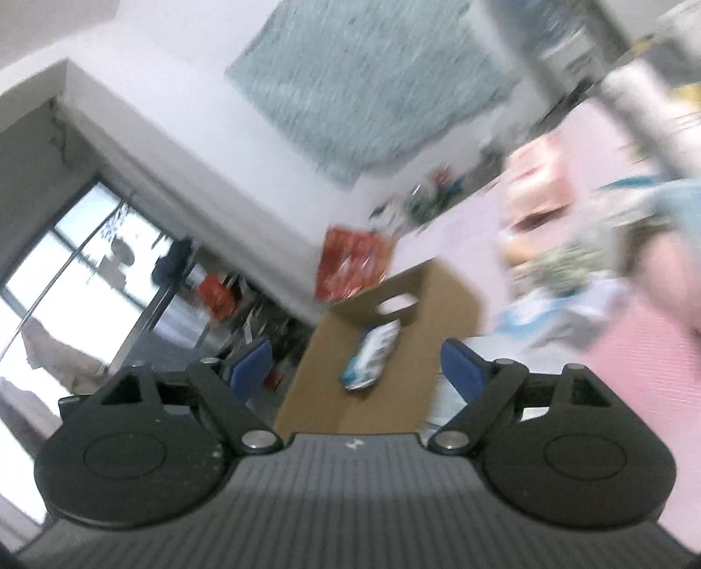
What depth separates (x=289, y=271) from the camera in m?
2.097

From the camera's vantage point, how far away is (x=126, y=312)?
8.669 feet

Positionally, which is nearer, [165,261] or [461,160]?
[461,160]

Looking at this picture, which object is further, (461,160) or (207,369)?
(461,160)

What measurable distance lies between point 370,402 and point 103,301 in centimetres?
318.8

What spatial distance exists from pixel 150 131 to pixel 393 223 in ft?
5.439

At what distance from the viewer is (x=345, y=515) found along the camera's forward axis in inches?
1.61

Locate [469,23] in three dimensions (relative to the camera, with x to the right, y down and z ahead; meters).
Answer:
(0.531, -1.203, 1.132)

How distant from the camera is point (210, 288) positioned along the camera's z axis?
9.020ft

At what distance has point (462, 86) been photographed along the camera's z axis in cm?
137.8

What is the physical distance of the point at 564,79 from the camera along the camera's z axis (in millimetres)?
1028

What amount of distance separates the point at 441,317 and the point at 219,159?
1.824 m

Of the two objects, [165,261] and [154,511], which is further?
[165,261]

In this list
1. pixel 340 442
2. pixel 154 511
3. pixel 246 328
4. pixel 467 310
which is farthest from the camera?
pixel 246 328

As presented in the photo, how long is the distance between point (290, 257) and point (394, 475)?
207.6cm

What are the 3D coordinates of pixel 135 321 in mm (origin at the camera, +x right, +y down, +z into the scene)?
(-2208, 438, 2690)

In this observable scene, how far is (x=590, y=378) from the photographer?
7.2cm

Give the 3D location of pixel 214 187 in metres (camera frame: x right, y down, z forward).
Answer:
(-0.879, -0.553, 1.821)

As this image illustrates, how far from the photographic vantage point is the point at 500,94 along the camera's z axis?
134.8cm

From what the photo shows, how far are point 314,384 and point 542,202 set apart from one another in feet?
1.766

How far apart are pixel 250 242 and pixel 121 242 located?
6.188 feet

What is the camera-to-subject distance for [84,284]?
2.405 meters

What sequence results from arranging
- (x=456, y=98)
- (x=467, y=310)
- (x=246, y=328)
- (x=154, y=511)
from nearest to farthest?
(x=154, y=511)
(x=467, y=310)
(x=456, y=98)
(x=246, y=328)
